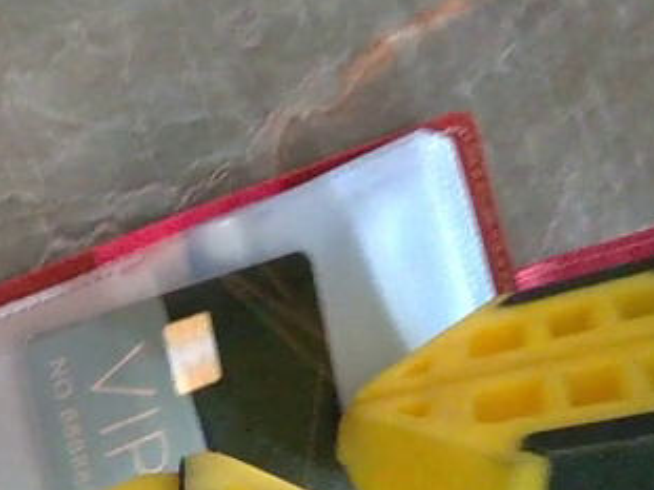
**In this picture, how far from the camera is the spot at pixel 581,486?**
11.5 cm

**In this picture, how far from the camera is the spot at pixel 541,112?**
22.7 cm

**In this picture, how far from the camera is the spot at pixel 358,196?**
15.9 cm

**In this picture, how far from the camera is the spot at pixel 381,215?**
16.3 cm

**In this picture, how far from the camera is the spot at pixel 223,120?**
14.9 cm

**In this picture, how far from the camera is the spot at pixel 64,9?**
12.6 cm

